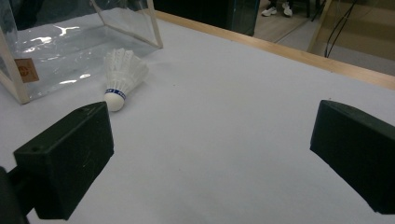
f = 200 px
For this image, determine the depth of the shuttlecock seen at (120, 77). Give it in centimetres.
About 26.4 centimetres.
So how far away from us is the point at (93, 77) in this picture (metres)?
I'd estimate 0.324 metres.
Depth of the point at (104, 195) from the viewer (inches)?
Estimated at 7.1 inches.
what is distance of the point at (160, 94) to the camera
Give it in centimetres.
I'd estimate 29.3 centimetres.
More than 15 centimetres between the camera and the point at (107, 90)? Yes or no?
Yes.
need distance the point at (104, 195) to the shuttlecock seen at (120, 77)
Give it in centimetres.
Best guess: 14.7 centimetres.
